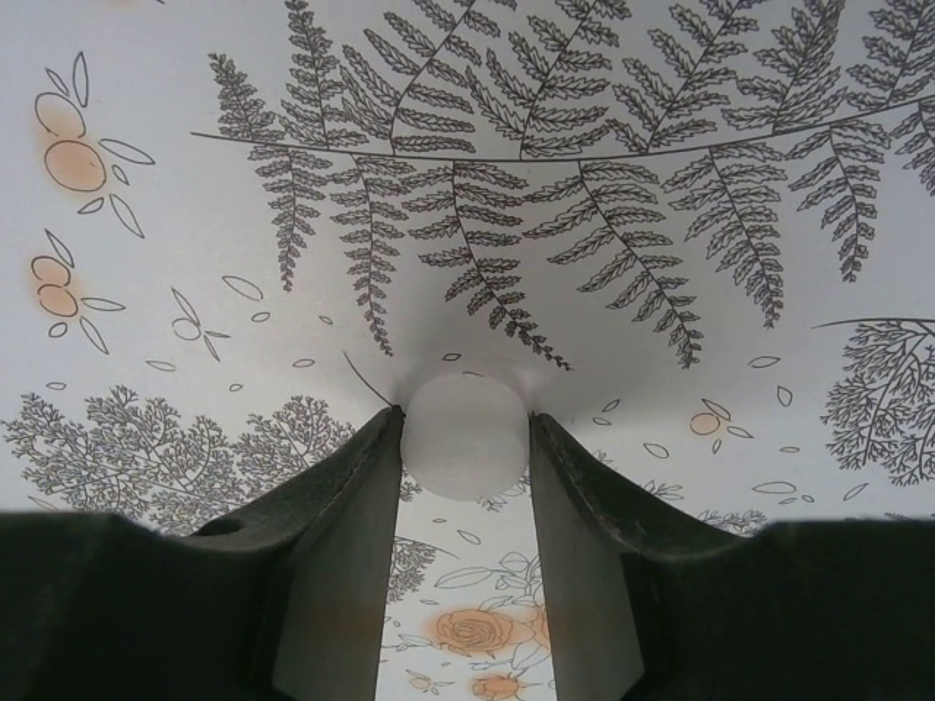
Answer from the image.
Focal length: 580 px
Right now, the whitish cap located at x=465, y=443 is 0.010 m from the gripper tips.
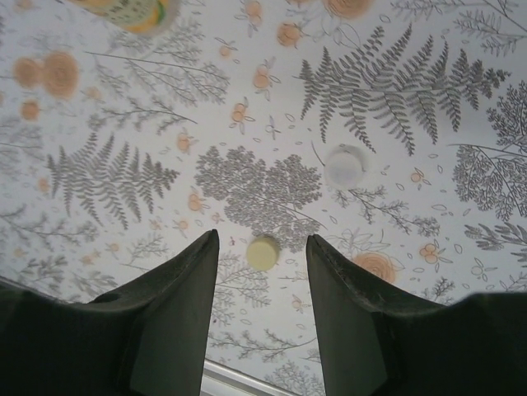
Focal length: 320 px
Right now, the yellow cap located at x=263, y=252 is 0.153 m from the gripper tips.
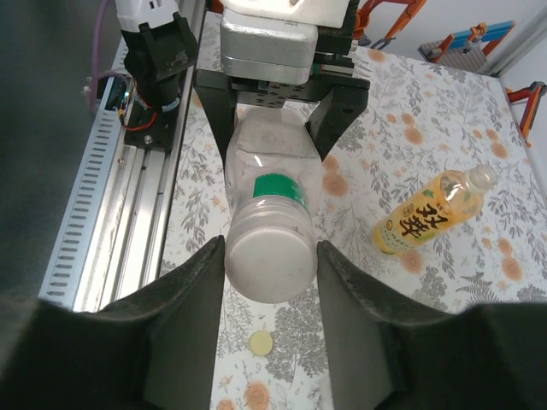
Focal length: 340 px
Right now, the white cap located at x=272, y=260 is 0.013 m from the gripper tips.
